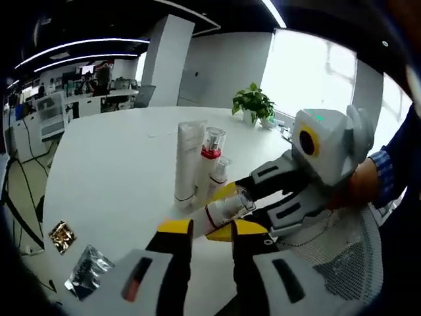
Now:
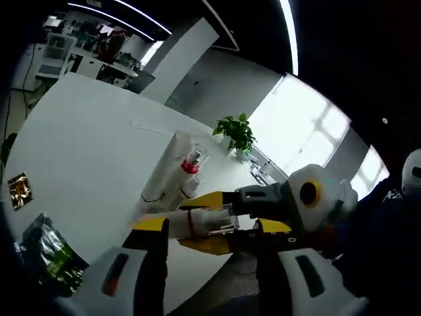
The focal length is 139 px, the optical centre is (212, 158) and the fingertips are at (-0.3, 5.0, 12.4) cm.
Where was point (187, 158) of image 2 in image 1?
[204, 145]
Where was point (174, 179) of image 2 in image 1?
[201, 169]
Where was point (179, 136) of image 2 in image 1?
[186, 128]
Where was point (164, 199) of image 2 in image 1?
[198, 193]
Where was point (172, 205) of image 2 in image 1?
[208, 196]
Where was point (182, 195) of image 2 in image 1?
[213, 182]
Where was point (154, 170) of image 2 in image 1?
[176, 169]
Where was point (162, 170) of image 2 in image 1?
[182, 167]
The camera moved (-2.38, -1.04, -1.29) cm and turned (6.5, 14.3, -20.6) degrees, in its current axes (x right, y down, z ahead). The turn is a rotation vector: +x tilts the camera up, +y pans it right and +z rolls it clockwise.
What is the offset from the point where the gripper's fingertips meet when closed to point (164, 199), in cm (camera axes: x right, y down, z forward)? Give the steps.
In image 1: (198, 193)
Lens distortion: too large to triangulate
Depth ≈ 27.8 cm
Right of the camera ≈ -10.5 cm
Down from the camera ≈ 9.0 cm
From the fingertips = (right, down, depth) - fingertips = (-10.5, 9.0, 27.8) - (-0.3, 5.0, 12.4) = (-10.2, 4.0, 15.4) cm
Between the fingers? no
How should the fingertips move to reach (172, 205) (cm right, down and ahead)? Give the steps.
In image 1: (208, 196)
Lens distortion: too large to triangulate
Depth ≈ 27.2 cm
Right of the camera ≈ -8.5 cm
Down from the camera ≈ 10.0 cm
From the fingertips = (right, down, depth) - fingertips = (-8.5, 10.0, 27.2) - (-0.3, 5.0, 12.4) = (-8.2, 5.0, 14.8) cm
Between the fingers? no
